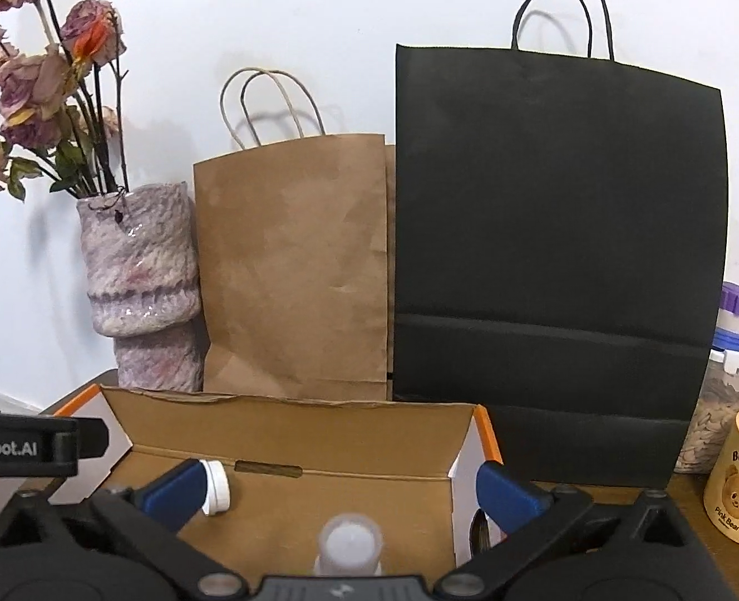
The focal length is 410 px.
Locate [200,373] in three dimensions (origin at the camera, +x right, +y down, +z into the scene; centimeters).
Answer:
(-19.4, 8.0, 44.4)

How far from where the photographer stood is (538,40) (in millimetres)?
316

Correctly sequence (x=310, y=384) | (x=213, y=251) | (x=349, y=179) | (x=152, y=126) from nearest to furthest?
1. (x=349, y=179)
2. (x=310, y=384)
3. (x=213, y=251)
4. (x=152, y=126)

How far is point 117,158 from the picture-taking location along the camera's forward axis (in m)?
0.42

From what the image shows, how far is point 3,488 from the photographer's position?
17.9 cm

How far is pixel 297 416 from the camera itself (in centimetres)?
29.7

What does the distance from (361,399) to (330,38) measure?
361 mm

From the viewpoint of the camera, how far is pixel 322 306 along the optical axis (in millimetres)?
359

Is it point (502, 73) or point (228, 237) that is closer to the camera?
point (502, 73)

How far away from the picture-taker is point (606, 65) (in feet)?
0.73

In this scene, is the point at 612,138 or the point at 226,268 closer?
the point at 612,138

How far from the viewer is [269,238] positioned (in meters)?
0.37

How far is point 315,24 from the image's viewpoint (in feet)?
1.19

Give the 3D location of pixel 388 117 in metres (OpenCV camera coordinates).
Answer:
(0.020, -0.179, 0.374)

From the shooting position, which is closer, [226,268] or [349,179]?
[349,179]

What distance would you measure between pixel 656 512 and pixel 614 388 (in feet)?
0.76

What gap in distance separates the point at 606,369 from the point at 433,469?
0.503 ft

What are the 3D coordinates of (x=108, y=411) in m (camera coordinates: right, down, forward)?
(-0.237, 0.093, 0.311)

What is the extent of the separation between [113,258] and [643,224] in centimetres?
44.6

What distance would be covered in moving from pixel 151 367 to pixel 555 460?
401mm

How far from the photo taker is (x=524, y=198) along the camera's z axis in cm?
26.1

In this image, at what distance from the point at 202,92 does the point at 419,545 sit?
0.49m

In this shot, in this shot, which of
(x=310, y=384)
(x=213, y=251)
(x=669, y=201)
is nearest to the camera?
(x=669, y=201)
